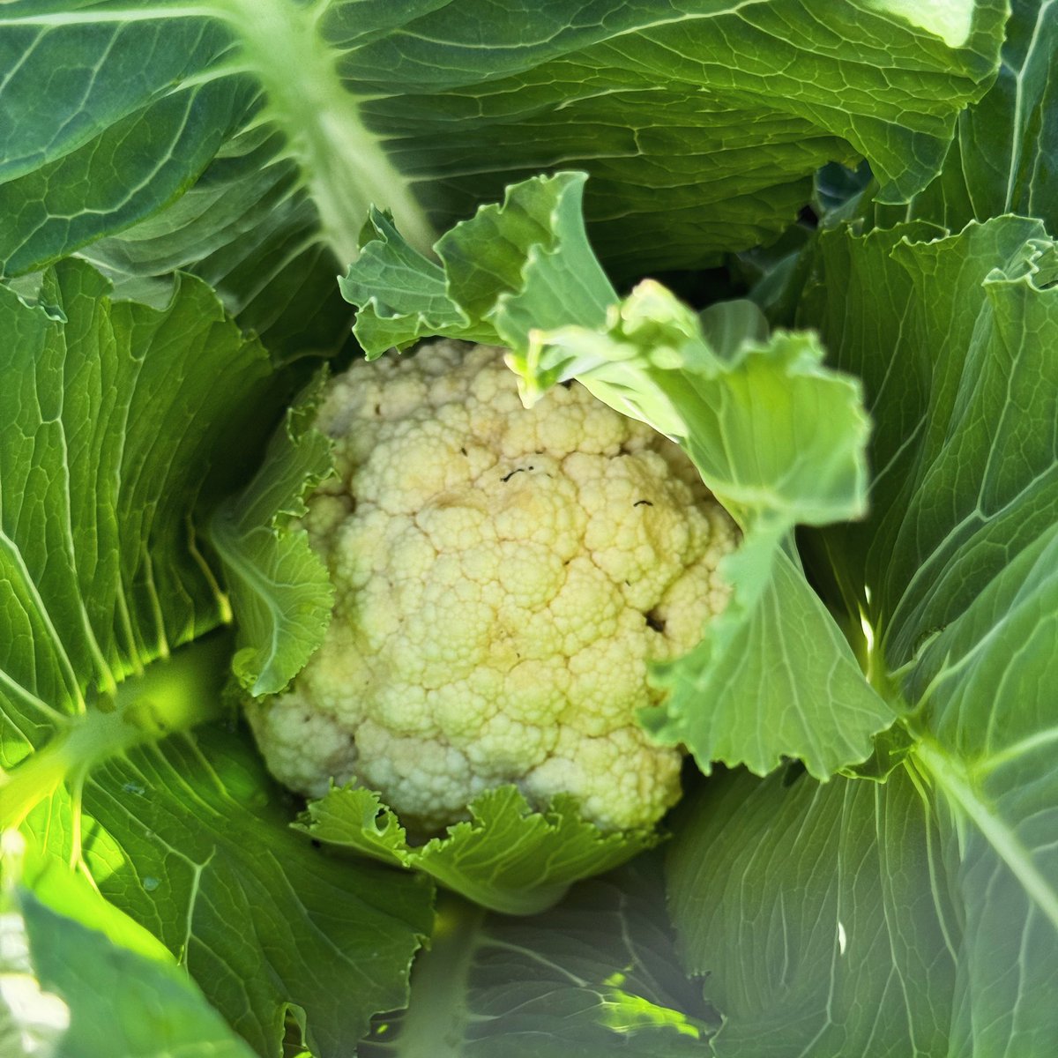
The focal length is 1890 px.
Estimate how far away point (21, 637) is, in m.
0.579
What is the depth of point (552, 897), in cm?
67.5
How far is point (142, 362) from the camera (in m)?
0.600
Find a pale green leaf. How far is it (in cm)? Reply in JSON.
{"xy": [483, 846], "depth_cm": 59.8}
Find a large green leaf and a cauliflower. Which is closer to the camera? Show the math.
Large green leaf: pixel (714, 418), depth ≈ 48.1 cm
Cauliflower: pixel (493, 596), depth ≈ 62.3 cm
Depths: 48.1 < 62.3
Answer: large green leaf
